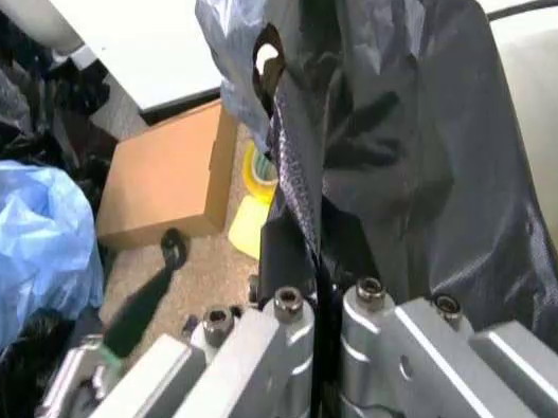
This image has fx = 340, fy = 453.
Q1. Need the closer of the surface at 0,15 and the surface at 100,38 to the camera.
A1. surface at 100,38

